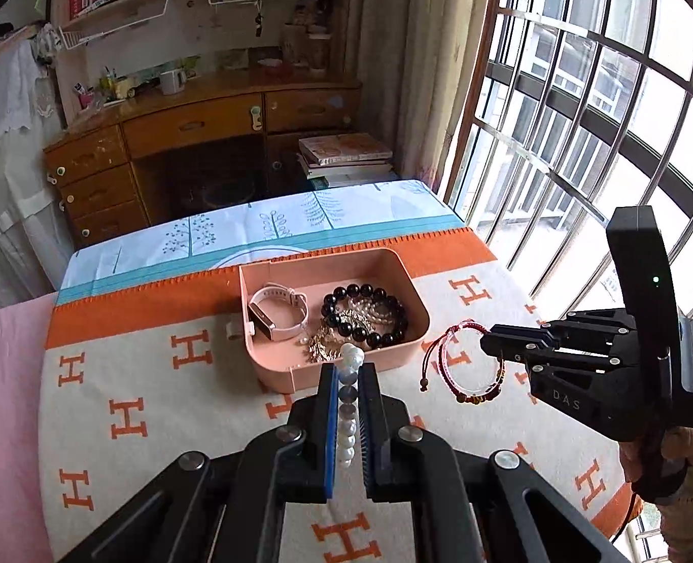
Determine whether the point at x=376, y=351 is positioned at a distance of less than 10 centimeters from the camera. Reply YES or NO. NO.
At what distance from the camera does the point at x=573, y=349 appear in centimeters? About 18.4 centimeters.
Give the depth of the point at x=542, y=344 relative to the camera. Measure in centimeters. About 18.0 centimeters.
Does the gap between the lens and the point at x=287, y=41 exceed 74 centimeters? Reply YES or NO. YES.
